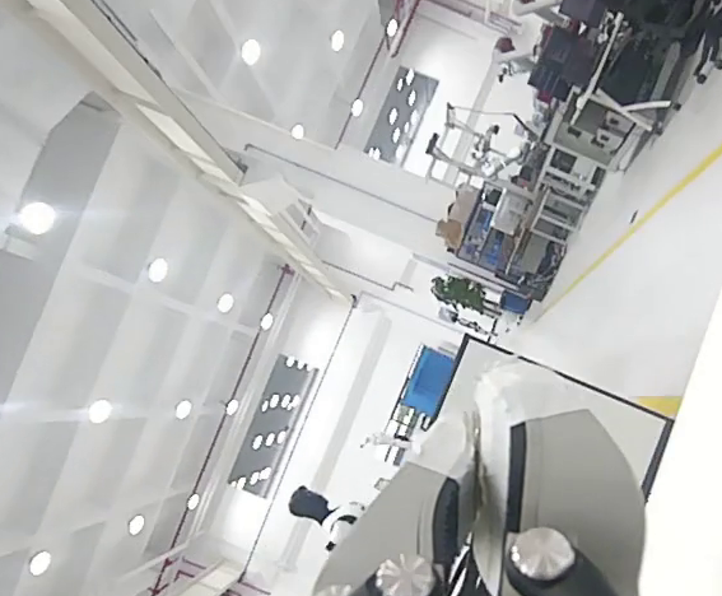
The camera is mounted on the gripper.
At what distance from the camera does point <246, 428> appear? approximately 651 cm
In the actual world, point <338, 343> is how far from point <273, 455>? approximately 135 cm
Depth-wise, point <338, 343> or point <581, 494>: which comes first? point <581, 494>
i need the depth for point <264, 489> approximately 639 cm
How far away from the viewer does point <273, 455> sit? approximately 642 cm
